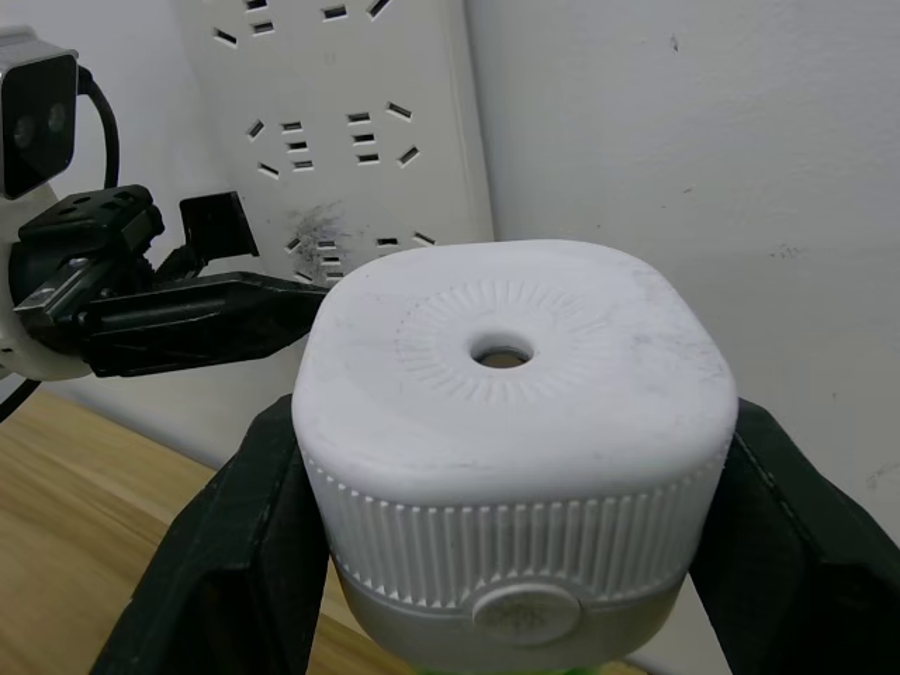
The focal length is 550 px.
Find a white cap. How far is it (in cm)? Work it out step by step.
Position in the image: (513, 512)
Endpoints: (304, 454), (723, 454)
Size in the image = 723 − 304 = 419 px
Actual size ≈ 4.9 cm
Depth = focal length × actual size ÷ size in the image = 550 × 4.9 ÷ 419 = 6.4 cm
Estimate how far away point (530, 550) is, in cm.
6.3
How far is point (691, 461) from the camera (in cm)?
6.0
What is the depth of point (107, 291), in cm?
15.9
